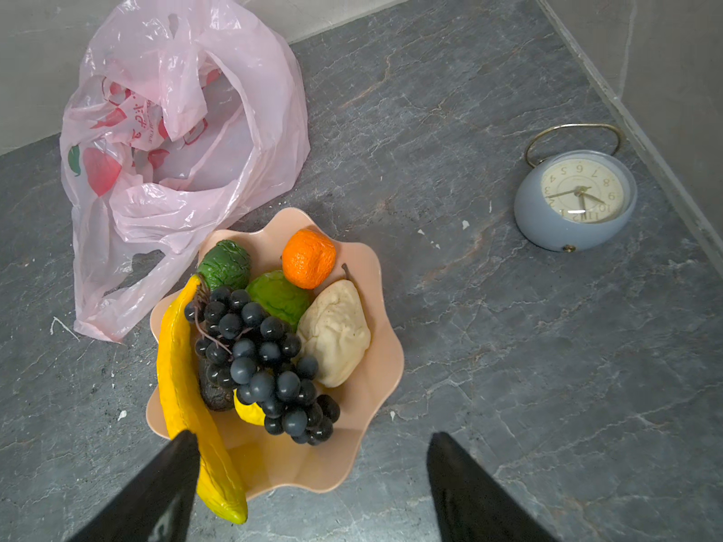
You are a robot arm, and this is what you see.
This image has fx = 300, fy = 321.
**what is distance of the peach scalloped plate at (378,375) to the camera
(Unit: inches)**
~10.3 in

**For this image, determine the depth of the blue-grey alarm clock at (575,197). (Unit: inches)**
~12.2 in

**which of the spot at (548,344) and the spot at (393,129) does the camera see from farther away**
the spot at (393,129)

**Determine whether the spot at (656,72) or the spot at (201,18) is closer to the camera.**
the spot at (201,18)

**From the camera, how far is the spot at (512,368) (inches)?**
~12.2 in

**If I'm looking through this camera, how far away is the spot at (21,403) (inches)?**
~13.4 in

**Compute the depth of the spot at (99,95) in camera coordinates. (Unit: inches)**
~12.5 in

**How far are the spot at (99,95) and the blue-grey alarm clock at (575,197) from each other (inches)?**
~20.5 in

